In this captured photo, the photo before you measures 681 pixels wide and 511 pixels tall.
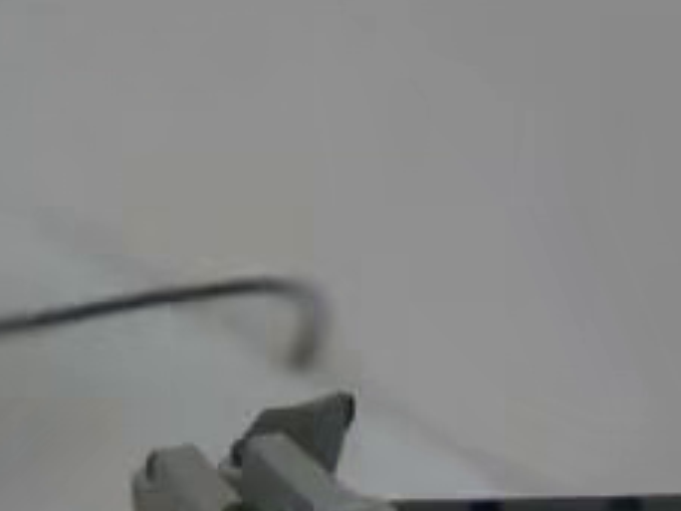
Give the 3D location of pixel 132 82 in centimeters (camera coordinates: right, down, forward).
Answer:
(-12.1, -10.4, 61.2)

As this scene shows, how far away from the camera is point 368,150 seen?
0.503m

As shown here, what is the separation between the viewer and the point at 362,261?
1.727ft

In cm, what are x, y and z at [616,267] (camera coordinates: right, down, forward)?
(12.7, 0.6, 44.1)

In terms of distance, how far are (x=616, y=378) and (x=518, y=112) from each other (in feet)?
0.441

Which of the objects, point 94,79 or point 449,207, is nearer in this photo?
point 449,207

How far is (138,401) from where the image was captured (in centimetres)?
52.1

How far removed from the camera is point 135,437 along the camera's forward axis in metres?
0.496

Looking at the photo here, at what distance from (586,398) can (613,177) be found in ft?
0.371

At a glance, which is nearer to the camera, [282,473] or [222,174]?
[282,473]

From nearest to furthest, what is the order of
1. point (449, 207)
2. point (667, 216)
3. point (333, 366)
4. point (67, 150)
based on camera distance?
1. point (667, 216)
2. point (449, 207)
3. point (333, 366)
4. point (67, 150)

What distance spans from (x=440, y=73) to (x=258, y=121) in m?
0.119

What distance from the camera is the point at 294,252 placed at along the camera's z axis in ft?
1.824

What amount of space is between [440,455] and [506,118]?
0.182 metres

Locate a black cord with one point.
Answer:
(117,309)

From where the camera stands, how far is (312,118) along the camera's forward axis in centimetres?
52.1

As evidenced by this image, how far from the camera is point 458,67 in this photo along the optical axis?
463mm

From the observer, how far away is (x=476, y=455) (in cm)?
52.3
